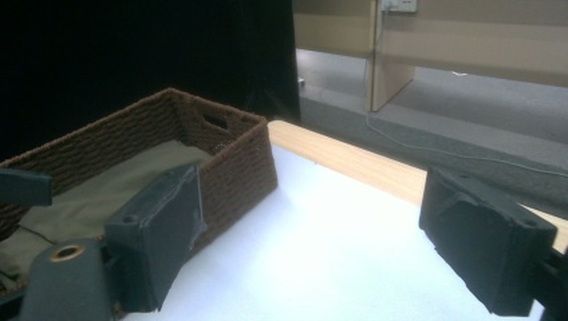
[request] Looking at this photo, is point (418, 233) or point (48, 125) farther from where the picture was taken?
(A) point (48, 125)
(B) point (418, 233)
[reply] A
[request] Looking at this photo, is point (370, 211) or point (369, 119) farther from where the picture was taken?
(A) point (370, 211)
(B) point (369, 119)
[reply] B
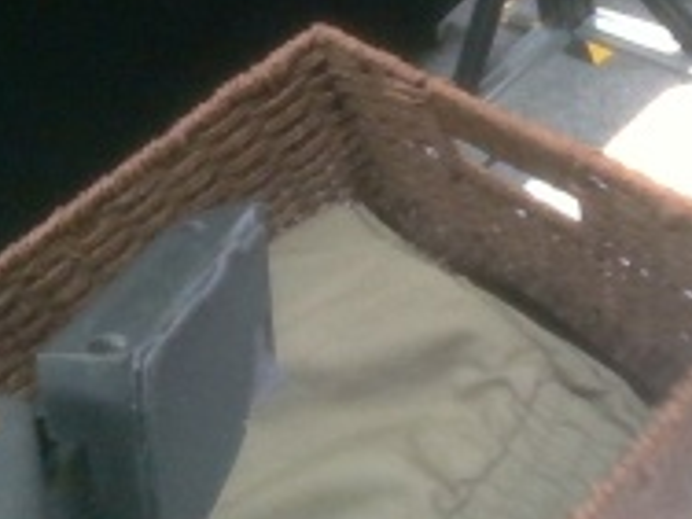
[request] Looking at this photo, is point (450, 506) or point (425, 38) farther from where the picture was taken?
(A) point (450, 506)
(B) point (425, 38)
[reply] B
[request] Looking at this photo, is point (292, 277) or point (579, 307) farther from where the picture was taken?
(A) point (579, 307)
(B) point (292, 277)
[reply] B
